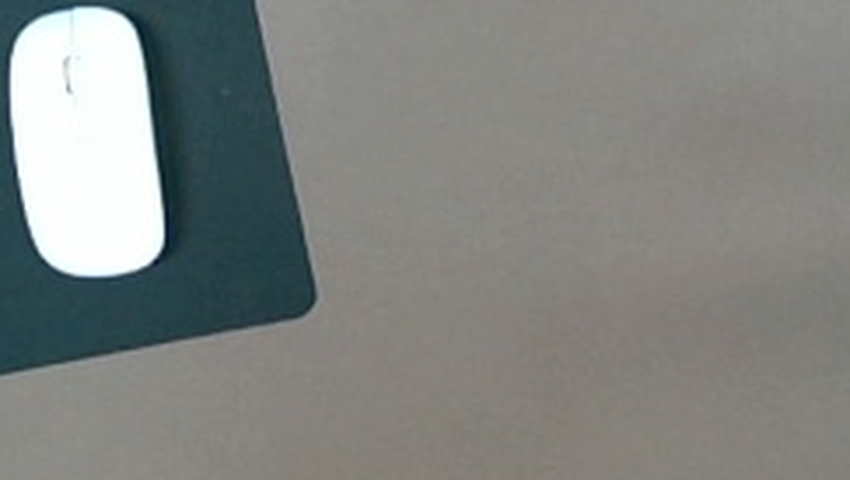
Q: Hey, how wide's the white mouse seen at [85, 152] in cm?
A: Around 5.9 cm, I'd say.
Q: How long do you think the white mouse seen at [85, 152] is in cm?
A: It's 11.4 cm long.
